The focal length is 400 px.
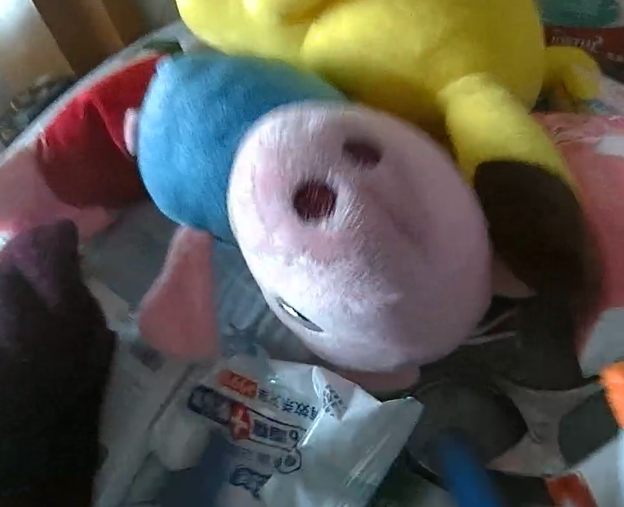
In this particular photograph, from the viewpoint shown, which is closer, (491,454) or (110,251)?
(491,454)

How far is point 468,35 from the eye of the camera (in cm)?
14.0

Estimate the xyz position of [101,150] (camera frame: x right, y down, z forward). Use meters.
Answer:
(-0.127, -0.068, 0.214)

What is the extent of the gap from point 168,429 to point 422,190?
0.486ft

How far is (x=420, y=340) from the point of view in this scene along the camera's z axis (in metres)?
0.092

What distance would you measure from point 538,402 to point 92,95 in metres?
0.280

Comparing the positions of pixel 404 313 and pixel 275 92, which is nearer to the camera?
pixel 404 313

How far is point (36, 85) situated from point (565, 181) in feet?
3.191

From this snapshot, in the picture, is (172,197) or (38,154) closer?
(172,197)

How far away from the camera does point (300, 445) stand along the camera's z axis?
12.1cm

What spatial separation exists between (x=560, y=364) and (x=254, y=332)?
13.4 cm

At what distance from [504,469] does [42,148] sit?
31.0cm

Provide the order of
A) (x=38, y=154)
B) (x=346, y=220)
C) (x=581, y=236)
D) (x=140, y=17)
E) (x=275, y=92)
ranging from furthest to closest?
1. (x=140, y=17)
2. (x=38, y=154)
3. (x=275, y=92)
4. (x=581, y=236)
5. (x=346, y=220)

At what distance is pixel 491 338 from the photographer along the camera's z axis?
0.445 feet

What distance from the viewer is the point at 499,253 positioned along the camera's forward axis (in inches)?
4.42

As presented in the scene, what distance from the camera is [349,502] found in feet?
0.366

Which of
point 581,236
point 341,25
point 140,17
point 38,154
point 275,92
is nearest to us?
point 581,236

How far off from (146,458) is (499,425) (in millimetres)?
152

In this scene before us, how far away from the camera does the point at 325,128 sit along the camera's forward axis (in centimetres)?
7.4

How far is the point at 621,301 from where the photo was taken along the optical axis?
0.297ft

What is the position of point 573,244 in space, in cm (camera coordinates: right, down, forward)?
(7.6, -0.6, 9.9)

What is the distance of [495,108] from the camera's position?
0.425ft

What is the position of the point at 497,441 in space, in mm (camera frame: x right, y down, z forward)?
(65, 63, 116)
